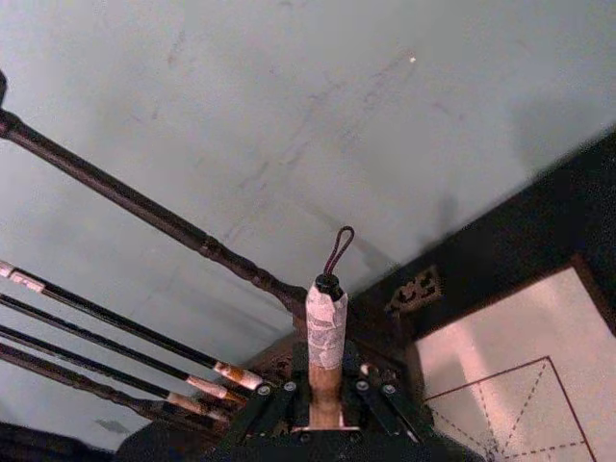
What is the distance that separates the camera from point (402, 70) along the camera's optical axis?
0.907ft

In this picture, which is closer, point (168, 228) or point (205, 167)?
point (168, 228)

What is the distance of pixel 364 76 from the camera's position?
28.1 centimetres

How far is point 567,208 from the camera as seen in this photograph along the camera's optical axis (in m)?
0.289

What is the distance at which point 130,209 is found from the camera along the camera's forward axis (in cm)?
21.5

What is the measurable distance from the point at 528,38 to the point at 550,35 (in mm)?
13

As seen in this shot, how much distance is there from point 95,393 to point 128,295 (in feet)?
0.454

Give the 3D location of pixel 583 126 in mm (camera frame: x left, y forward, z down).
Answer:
(-220, 298, -83)

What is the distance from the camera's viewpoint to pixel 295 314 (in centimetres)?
26.5

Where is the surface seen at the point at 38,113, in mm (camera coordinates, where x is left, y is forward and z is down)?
(223, 313, -99)

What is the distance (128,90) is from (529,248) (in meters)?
0.340

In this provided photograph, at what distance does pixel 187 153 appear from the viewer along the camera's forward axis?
333mm

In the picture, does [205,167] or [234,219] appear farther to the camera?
[234,219]

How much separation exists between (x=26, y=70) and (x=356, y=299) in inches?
14.84

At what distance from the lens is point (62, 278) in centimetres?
46.7

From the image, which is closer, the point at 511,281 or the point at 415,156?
the point at 511,281

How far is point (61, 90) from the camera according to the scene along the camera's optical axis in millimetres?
299

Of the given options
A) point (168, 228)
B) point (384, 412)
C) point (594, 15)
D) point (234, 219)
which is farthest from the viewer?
point (234, 219)

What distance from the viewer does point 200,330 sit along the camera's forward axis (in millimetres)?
532

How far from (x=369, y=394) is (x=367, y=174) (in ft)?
0.769

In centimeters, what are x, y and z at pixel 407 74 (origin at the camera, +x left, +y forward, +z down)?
(-7.5, 27.8, -11.6)

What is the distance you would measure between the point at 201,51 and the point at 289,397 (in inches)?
9.68

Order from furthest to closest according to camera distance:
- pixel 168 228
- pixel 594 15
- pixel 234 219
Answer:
pixel 234 219 > pixel 594 15 > pixel 168 228
